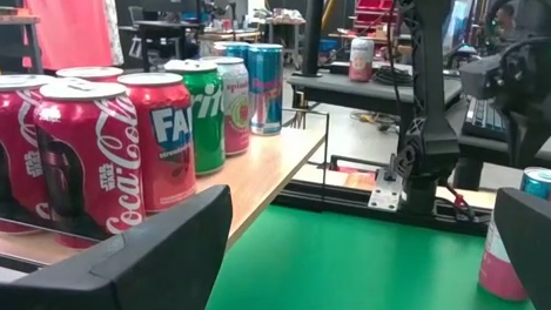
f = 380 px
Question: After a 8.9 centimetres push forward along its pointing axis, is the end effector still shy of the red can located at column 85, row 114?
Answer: yes

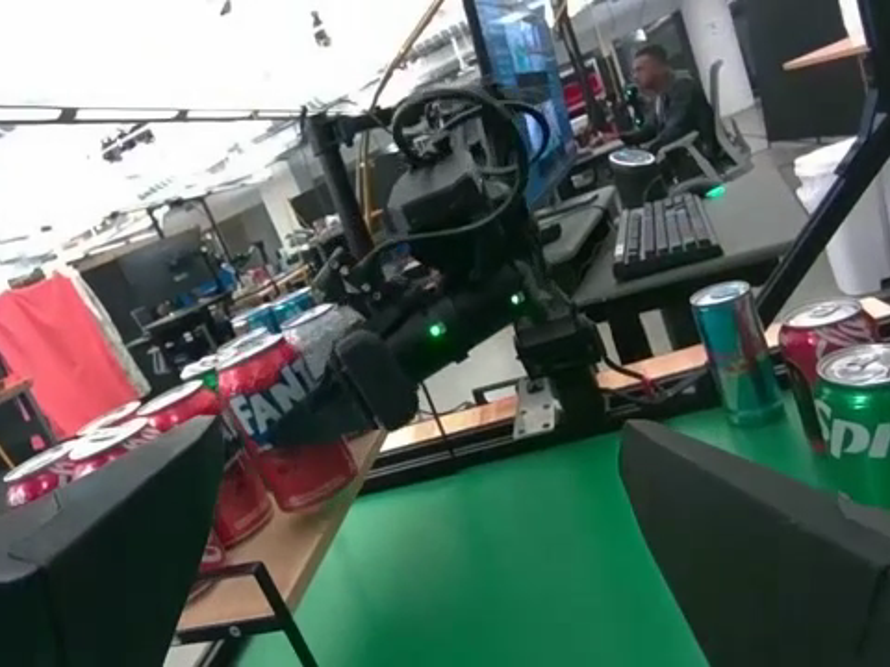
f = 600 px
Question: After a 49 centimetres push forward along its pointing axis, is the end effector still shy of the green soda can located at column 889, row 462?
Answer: no

